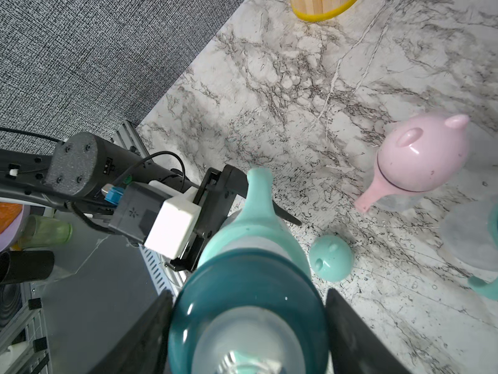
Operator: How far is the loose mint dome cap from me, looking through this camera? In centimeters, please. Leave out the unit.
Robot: 31
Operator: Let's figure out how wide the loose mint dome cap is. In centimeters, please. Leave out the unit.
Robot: 7
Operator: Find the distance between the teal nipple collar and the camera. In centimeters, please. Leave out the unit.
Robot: 7
